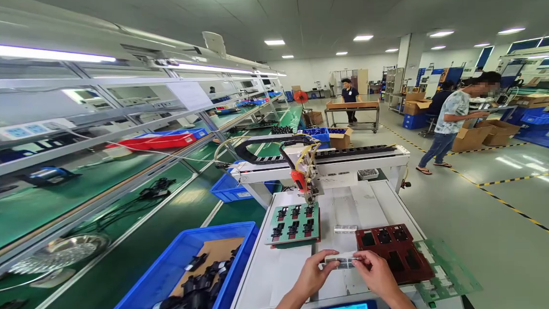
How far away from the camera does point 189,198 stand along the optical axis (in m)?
1.68

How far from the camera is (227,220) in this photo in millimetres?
1266

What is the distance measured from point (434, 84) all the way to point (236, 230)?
5.04m

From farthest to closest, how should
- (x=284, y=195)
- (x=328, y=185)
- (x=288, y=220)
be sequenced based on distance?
(x=284, y=195) > (x=328, y=185) > (x=288, y=220)

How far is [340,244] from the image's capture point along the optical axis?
542mm

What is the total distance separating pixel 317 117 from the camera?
4.55m

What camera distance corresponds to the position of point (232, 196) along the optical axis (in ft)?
4.47

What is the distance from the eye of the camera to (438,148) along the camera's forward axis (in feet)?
4.37

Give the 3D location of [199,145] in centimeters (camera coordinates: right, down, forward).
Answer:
(-47.7, -7.8, 141.4)

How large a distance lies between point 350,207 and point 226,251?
72.4cm

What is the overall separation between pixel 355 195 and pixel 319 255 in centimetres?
45.5

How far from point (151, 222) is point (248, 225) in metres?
0.98

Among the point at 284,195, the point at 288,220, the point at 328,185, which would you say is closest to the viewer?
the point at 288,220

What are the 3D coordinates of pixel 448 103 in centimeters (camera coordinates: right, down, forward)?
(161.8, -70.8, 99.3)

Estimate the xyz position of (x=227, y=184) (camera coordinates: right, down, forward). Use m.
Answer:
(-0.332, 0.314, 1.444)

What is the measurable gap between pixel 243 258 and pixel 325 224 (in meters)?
0.38

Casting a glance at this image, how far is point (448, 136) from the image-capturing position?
1248 millimetres

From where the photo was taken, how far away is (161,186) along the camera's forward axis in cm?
206.8

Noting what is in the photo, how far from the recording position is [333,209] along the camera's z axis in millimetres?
736

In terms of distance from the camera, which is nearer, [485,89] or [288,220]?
[288,220]

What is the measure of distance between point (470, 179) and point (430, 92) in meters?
2.96

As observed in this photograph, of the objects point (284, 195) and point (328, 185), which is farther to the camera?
point (284, 195)
